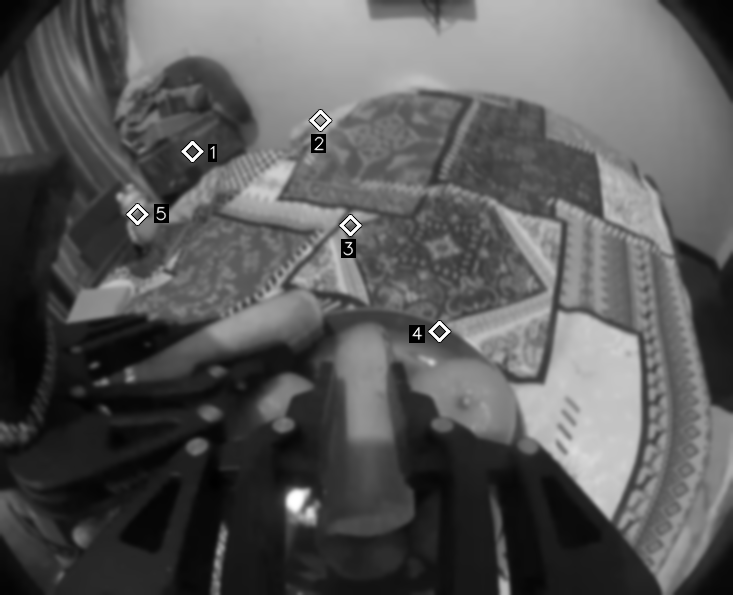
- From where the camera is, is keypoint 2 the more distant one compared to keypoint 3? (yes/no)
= Yes
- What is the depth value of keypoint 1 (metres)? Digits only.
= 1.04
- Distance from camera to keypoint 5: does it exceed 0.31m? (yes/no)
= Yes
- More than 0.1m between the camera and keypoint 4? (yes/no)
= Yes
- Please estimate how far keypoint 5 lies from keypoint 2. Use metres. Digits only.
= 0.62
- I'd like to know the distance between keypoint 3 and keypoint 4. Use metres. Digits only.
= 0.17
